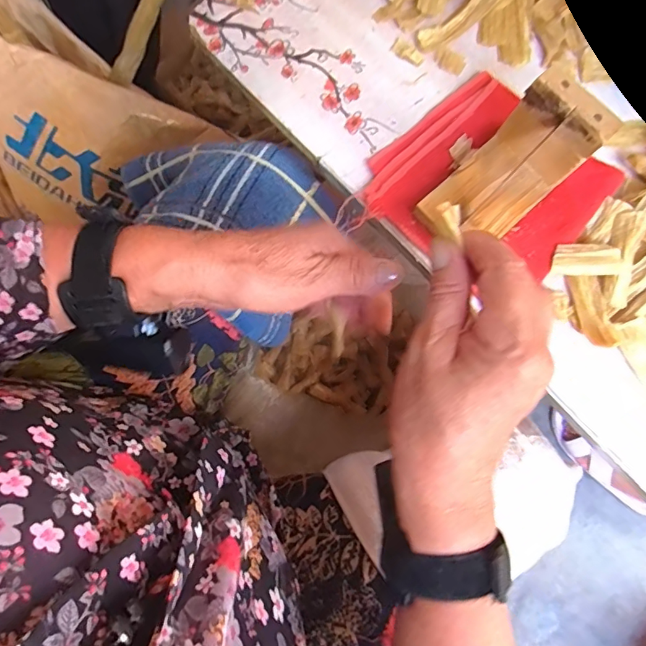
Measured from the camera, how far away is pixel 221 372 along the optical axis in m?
0.45

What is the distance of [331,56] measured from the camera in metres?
0.41

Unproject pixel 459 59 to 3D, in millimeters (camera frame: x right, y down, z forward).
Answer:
(114, -220, 396)

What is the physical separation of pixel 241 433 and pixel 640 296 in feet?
1.11

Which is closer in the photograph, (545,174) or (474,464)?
(474,464)

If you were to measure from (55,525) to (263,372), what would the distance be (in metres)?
0.39

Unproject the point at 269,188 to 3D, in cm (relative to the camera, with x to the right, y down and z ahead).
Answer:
(-4.4, -11.0, 38.5)

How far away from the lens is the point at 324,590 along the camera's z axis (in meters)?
0.35

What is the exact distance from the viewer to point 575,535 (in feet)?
2.66

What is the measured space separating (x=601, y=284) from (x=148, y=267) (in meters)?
0.32

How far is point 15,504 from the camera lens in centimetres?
17.1

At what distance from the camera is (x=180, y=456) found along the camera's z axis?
0.914ft

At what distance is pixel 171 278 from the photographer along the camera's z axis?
25.4 cm

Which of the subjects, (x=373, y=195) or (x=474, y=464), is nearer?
(x=474, y=464)

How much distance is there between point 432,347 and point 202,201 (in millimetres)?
244

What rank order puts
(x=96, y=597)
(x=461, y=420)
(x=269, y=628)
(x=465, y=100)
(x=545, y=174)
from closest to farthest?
(x=96, y=597)
(x=461, y=420)
(x=269, y=628)
(x=545, y=174)
(x=465, y=100)

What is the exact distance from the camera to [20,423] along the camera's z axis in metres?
0.20

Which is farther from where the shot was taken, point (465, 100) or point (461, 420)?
point (465, 100)

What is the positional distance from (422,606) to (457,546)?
0.04 m

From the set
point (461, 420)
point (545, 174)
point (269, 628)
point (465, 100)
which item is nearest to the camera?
point (461, 420)

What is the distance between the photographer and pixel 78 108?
22.15 inches

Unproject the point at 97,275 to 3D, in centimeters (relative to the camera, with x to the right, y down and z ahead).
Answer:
(-12.1, -2.5, 25.4)

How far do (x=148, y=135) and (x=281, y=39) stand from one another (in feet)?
0.86
